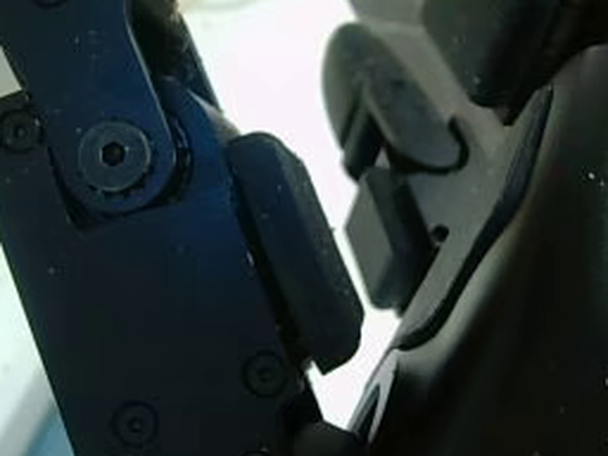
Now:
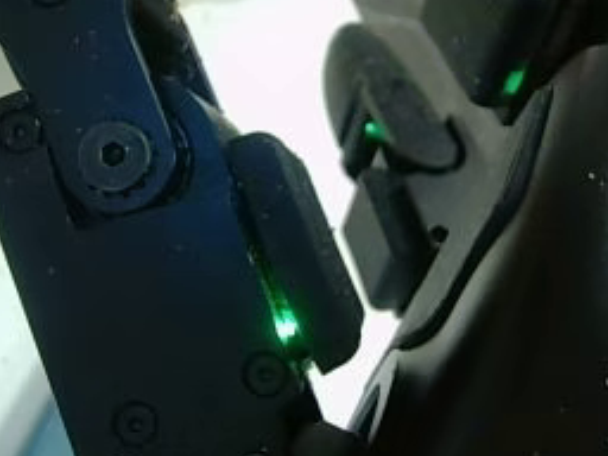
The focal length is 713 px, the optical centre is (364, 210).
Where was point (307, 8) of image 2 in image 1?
[306, 14]
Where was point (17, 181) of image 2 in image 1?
on the gripper
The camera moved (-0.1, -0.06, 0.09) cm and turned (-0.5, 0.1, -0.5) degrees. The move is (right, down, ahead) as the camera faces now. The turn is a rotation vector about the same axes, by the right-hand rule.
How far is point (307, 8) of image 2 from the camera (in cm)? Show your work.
Same point in image 1: (306, 14)
Lens distortion: small
Corrected for the turn = (306, 14) rotated by (0.5, -0.1, 0.5) degrees = (306, 7)
Shift in x = 306 - 307 = -1 px, too small to triangulate
Estimated depth: about 47.3 cm
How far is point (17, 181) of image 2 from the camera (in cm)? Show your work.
Same point in image 1: it moves with the camera, so can't triangulate
Estimated depth: about 7.2 cm
